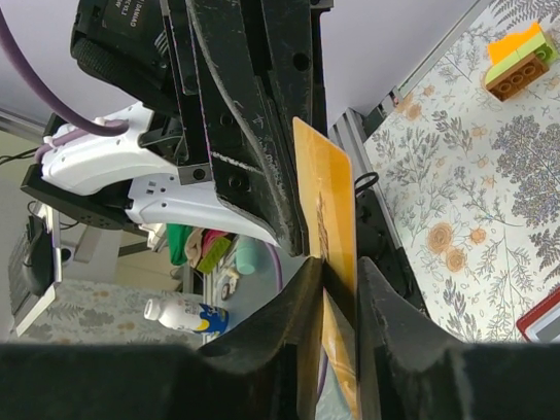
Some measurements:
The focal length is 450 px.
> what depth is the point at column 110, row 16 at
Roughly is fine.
approx. 262mm
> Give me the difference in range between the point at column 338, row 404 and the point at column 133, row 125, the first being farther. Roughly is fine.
approx. 192mm
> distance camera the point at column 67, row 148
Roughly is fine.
approx. 462mm
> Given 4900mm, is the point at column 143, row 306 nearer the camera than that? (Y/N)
Y
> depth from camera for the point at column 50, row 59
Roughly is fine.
approx. 716mm
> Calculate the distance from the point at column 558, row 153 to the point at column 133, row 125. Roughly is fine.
approx. 413mm
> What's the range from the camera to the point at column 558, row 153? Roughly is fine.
approx. 428mm
